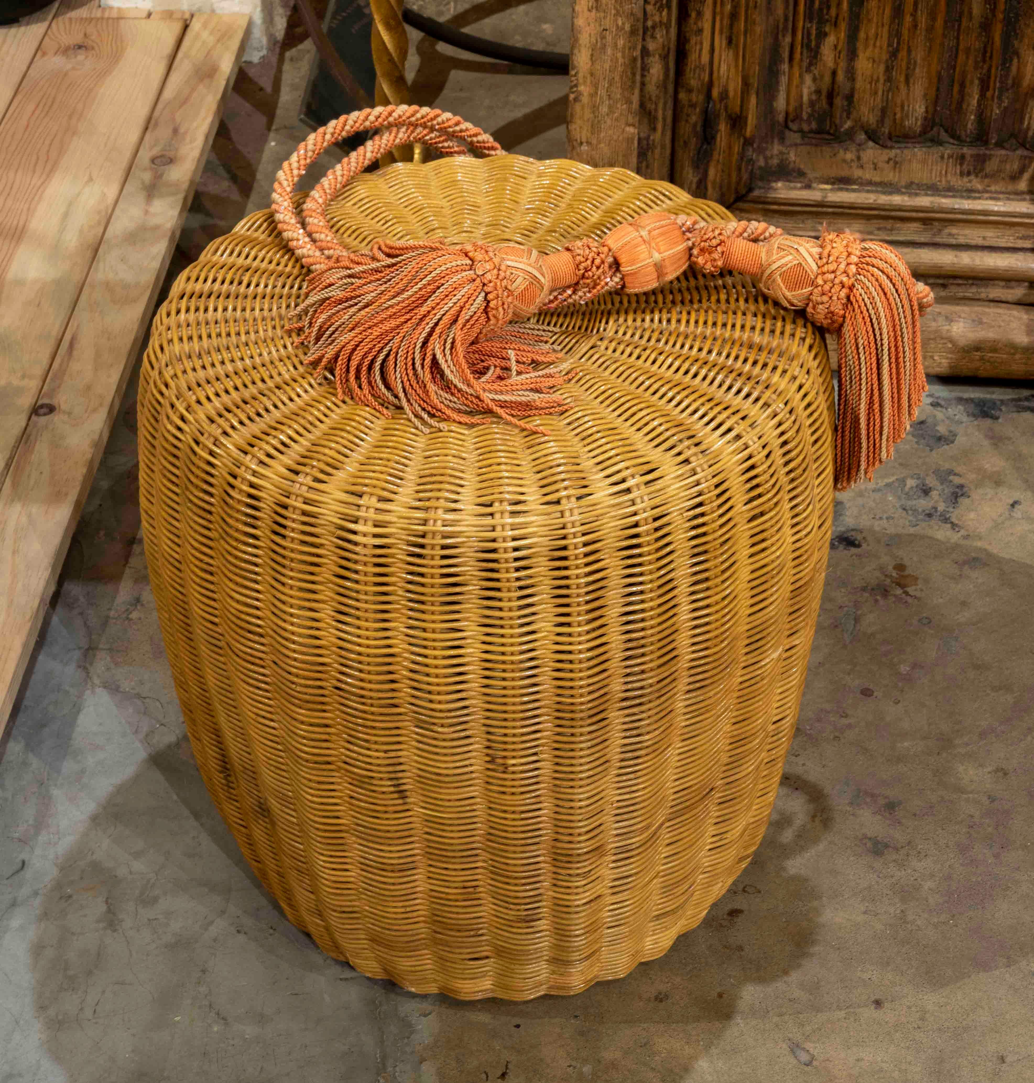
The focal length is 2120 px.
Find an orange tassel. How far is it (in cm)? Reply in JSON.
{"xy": [517, 370], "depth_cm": 133.1}
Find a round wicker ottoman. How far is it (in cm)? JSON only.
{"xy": [491, 597], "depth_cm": 122.5}
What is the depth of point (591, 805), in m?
1.308
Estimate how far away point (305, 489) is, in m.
1.244
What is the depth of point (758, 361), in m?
1.319
